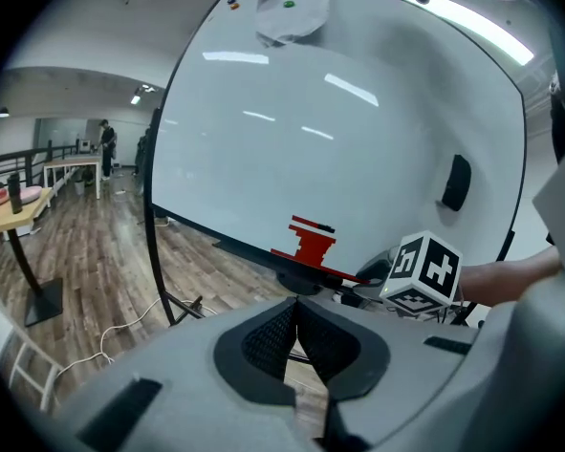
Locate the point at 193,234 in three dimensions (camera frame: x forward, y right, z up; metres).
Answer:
(1.815, -1.214, -0.118)

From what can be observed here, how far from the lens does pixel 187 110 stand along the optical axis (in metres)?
0.289

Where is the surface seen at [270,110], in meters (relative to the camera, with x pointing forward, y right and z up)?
(0.251, -0.029, 0.239)

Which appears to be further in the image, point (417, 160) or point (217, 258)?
point (217, 258)

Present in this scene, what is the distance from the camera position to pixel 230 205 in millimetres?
334

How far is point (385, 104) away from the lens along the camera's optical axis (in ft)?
0.630

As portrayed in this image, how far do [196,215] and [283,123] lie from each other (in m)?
0.317

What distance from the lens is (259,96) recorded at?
246 mm

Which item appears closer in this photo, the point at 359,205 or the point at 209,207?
the point at 359,205

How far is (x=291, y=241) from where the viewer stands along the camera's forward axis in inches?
12.67

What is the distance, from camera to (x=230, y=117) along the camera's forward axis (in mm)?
273

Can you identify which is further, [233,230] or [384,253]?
[233,230]

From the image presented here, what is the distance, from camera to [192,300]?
3.286 ft

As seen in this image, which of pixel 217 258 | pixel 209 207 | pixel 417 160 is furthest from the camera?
pixel 217 258

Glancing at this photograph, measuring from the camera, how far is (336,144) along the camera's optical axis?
243 mm

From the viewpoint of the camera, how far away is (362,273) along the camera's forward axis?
277 millimetres

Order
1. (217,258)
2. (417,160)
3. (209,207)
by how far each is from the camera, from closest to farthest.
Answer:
(417,160), (209,207), (217,258)

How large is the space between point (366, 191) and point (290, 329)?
0.884 feet

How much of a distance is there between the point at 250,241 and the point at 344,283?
250 mm

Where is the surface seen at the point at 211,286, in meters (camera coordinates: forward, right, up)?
(1.197, -0.646, -0.546)

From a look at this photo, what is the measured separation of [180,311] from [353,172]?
131.2cm

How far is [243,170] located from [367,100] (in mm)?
297

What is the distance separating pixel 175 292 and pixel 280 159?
1.341 metres
